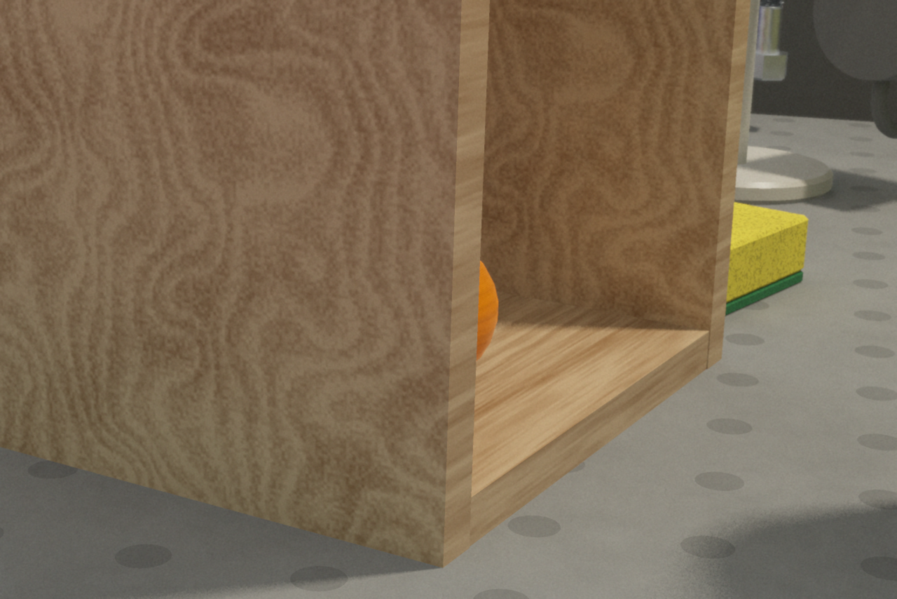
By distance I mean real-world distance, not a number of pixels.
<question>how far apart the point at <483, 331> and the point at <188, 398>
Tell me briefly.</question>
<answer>About 12.4 cm, straight-line.</answer>
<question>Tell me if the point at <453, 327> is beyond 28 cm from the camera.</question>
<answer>yes</answer>
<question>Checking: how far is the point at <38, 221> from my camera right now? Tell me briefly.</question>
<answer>60.1 cm, roughly.</answer>
